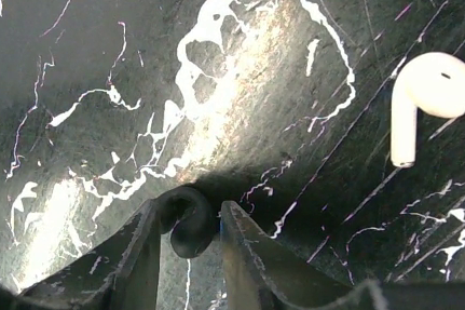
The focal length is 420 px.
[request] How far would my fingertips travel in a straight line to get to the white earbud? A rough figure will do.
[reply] approximately 3 in
